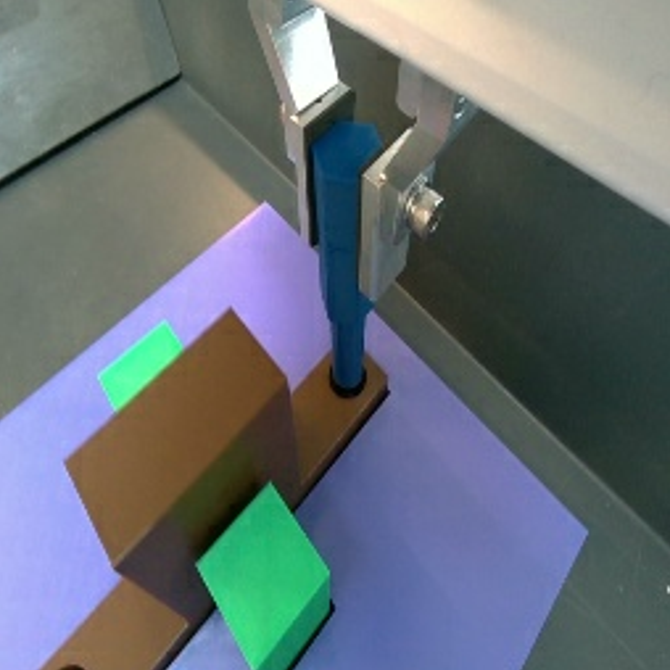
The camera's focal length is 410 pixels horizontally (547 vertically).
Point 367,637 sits 16.7 centimeters from the camera.
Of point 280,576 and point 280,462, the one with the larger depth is point 280,462.
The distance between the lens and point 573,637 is 21.6 centimeters.
